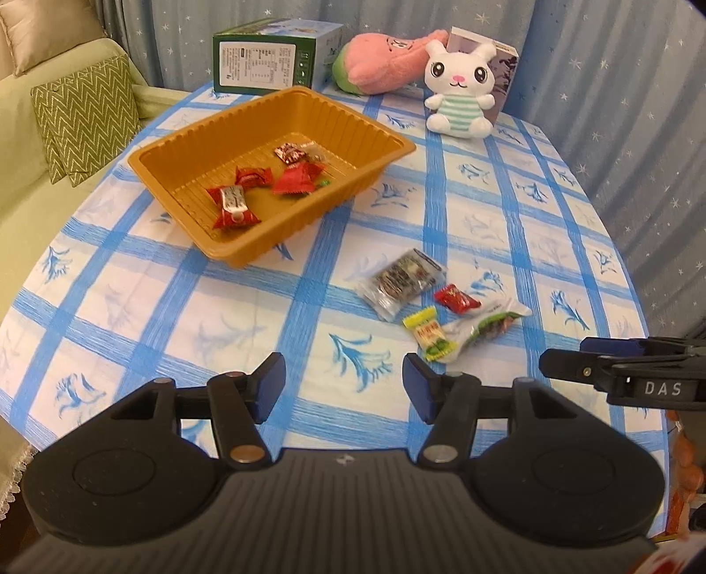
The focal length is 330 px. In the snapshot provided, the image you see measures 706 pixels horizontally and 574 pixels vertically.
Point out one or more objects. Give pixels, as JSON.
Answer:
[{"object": "tray", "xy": [375, 170]}]

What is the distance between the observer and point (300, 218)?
12.32 inches

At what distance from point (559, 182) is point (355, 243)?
0.455 m

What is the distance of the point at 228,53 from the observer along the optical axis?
47.9 centimetres

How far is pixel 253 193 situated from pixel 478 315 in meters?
0.281

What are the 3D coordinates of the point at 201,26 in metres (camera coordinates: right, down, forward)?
(-0.516, -0.910, 0.837)

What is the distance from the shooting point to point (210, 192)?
0.330 m

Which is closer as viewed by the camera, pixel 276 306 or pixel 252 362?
pixel 252 362

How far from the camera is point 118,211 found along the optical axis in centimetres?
33.0

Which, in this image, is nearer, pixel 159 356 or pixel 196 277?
pixel 159 356

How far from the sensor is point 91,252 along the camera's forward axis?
0.948 ft

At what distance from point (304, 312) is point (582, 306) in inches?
13.25

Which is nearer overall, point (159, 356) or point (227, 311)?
point (159, 356)

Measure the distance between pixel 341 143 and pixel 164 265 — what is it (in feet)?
0.901

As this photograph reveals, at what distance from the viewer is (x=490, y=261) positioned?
0.358 m

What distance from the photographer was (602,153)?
62.7 centimetres

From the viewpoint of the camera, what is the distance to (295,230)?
0.336 meters

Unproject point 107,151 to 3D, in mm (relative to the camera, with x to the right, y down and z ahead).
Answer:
(-848, -458, 886)
